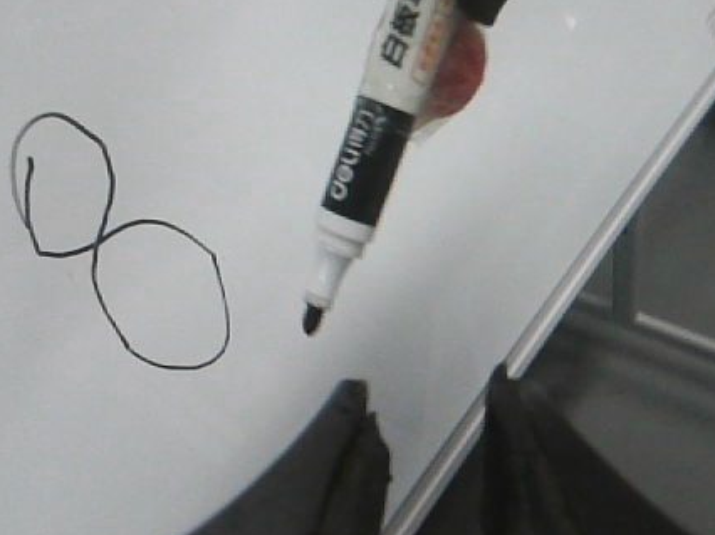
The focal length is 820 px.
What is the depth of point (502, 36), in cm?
52.3
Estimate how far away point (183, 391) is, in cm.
40.1
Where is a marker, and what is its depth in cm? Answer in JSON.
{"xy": [415, 27], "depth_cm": 17.4}
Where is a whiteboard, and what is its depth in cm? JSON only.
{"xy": [61, 455], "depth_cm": 36.5}
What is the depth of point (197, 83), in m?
0.407
